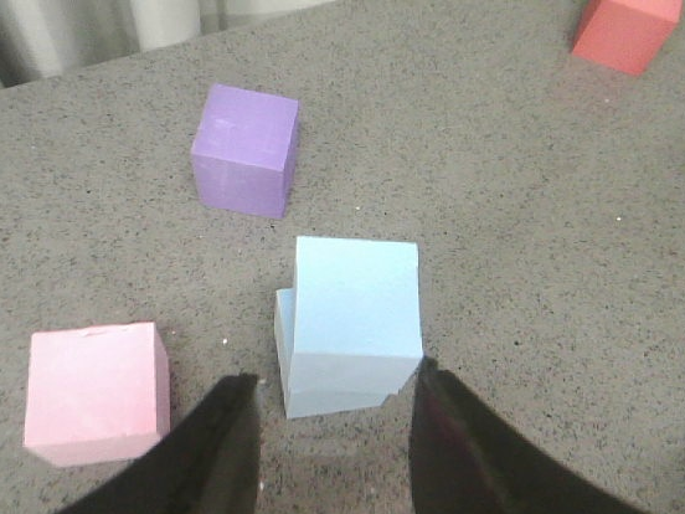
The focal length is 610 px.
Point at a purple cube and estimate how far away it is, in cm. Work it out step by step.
Pixel: (245, 148)
Endpoints: (232, 210), (256, 92)
Apparent size = sqrt((256 - 232)**2 + (210 - 92)**2) = 120 px
True size ~ 8.2 cm
Distance = focal length * true size / apparent size = 610 * 8.2 / 120 = 41.7 cm
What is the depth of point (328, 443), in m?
0.367
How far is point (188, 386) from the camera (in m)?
0.374
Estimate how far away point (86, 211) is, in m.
0.422
